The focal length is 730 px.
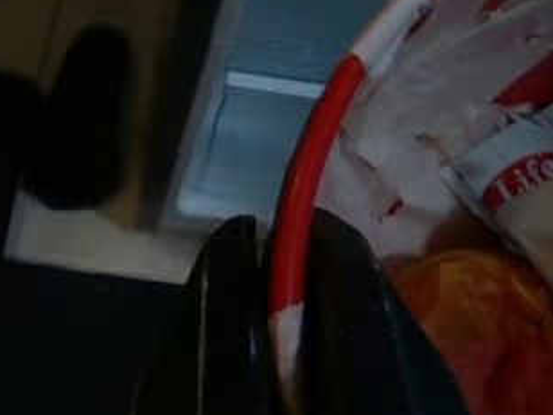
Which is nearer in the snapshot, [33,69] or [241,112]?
[241,112]

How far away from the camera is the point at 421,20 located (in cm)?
9.7

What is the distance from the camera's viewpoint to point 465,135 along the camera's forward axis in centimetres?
13.7

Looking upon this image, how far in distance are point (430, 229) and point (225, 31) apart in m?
0.276

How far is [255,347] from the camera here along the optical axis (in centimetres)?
7.3

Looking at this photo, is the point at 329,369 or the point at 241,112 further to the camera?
the point at 241,112

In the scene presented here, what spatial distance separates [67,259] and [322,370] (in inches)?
26.43

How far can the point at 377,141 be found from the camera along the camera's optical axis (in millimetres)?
131

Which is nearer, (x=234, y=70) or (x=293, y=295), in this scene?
(x=293, y=295)

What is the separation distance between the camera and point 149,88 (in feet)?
2.577

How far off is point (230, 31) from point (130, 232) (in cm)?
38.1

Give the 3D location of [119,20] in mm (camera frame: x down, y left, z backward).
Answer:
(-218, 184, -815)

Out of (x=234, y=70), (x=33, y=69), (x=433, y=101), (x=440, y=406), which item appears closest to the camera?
(x=440, y=406)

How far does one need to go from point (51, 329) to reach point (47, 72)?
0.923 ft

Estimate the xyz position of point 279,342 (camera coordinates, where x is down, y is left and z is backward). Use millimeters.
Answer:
(14, 0, -77)

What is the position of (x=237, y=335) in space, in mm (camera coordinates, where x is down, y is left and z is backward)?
(13, 4, -74)

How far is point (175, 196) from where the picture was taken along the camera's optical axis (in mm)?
631

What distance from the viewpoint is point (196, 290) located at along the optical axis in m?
0.083

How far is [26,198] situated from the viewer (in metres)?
0.720

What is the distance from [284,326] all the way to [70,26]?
2.601 feet

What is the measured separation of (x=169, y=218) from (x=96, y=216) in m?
0.095

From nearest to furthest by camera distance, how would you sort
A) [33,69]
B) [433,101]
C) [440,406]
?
[440,406] → [433,101] → [33,69]

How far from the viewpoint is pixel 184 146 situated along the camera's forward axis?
52.4 cm
